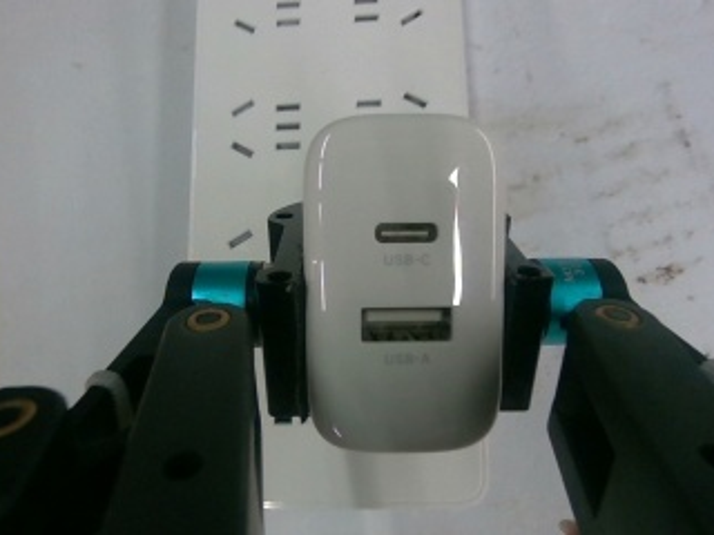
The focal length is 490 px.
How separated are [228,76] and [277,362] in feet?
0.339

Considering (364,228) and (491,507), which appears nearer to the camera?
(364,228)

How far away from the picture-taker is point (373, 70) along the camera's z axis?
0.151 m

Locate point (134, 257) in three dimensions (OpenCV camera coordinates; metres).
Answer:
(-0.082, -0.004, 0.176)

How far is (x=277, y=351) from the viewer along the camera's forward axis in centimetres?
8.9

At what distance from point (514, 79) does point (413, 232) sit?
0.124 meters

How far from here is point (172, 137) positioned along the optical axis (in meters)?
0.182

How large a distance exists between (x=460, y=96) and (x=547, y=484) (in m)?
0.127

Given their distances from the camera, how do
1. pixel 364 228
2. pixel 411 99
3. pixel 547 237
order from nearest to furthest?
pixel 364 228 → pixel 411 99 → pixel 547 237

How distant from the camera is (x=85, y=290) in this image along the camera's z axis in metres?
0.175

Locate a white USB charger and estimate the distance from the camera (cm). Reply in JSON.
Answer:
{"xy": [402, 293], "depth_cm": 8.6}

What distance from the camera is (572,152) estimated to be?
17.5 centimetres

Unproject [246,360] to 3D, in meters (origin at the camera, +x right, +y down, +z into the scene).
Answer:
(-0.016, 0.013, 0.068)

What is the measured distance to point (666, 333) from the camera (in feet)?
0.243

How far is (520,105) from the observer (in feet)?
0.586

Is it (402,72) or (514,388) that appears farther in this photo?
(402,72)

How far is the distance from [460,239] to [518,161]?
0.103 m

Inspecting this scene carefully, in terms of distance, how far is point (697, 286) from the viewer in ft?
0.547
